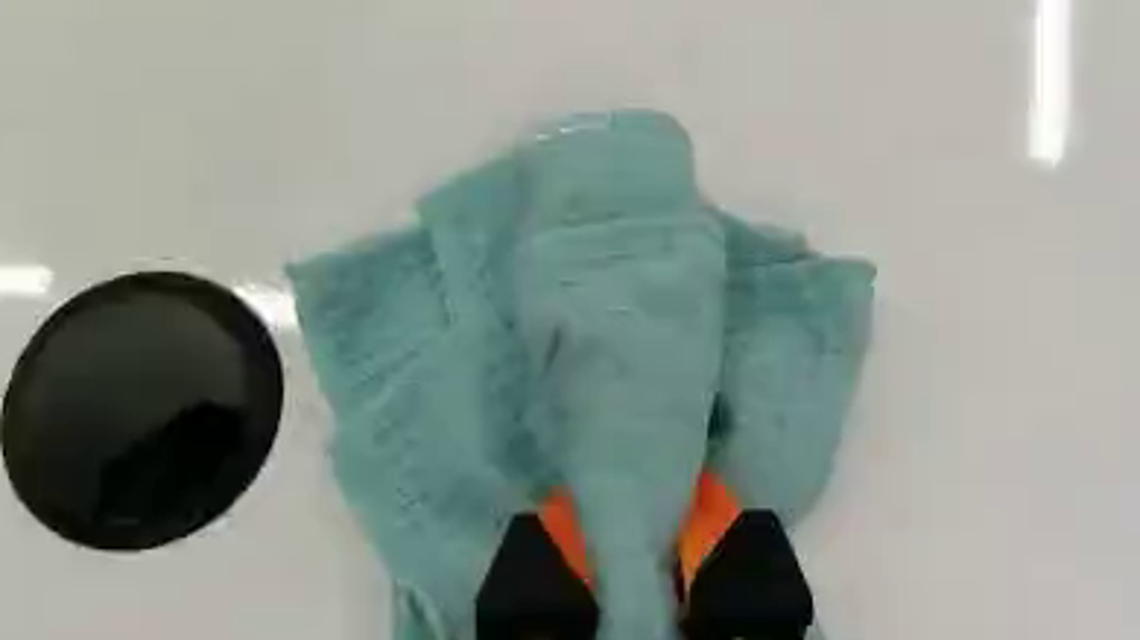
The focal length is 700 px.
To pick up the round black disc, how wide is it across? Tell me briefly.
Maybe 9.2 centimeters.
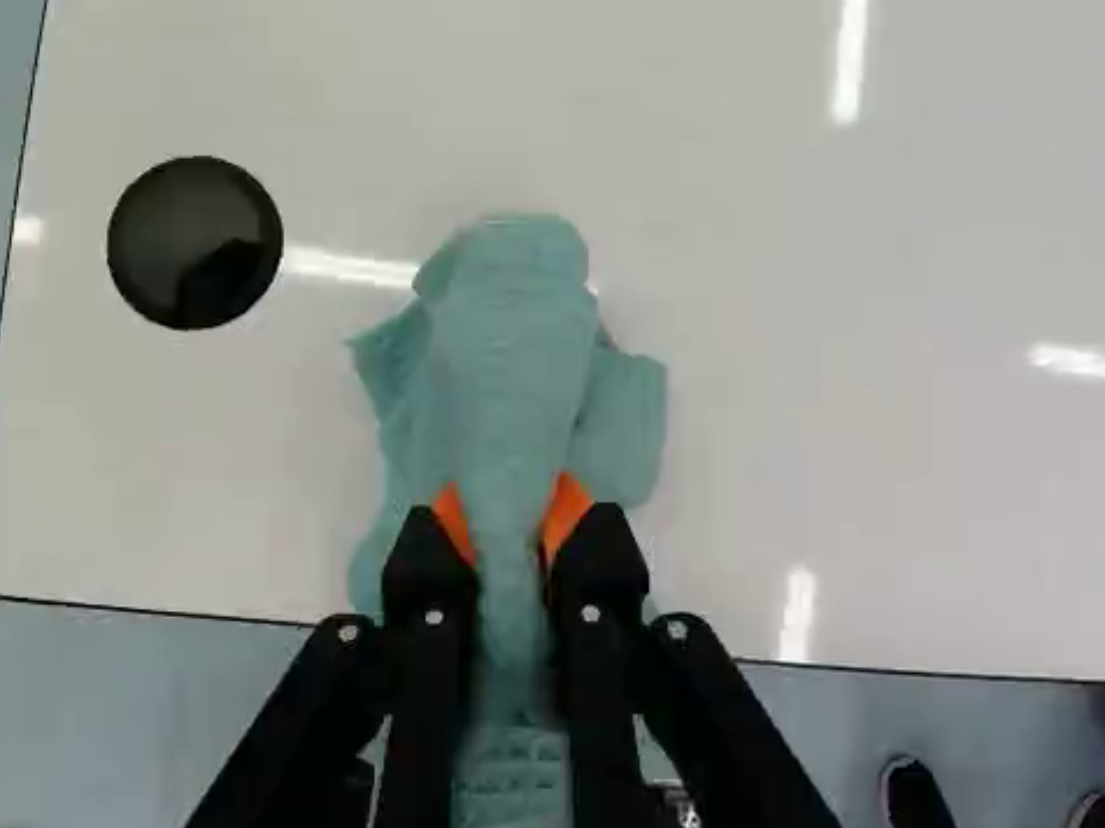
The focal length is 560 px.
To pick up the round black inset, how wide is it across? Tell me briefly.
Maybe 9.0 centimeters.
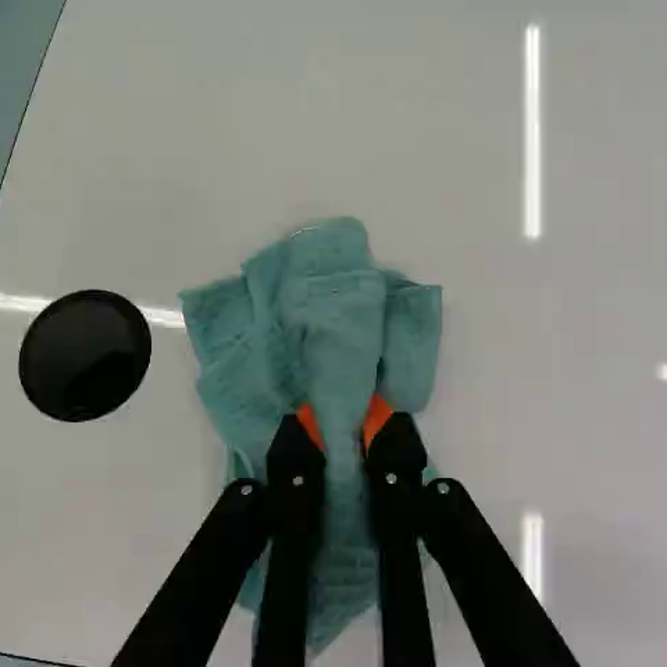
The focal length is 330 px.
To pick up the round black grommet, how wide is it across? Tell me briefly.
Maybe 9.3 centimeters.
